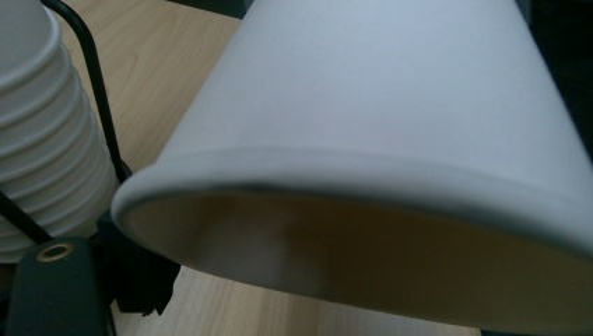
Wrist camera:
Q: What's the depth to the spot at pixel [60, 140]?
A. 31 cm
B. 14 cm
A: B
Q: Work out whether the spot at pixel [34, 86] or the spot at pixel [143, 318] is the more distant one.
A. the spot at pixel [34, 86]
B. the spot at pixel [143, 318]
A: B
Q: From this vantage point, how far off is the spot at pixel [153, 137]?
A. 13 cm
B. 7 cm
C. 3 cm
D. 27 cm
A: D
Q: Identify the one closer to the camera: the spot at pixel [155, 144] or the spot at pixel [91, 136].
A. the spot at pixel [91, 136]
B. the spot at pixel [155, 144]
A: A
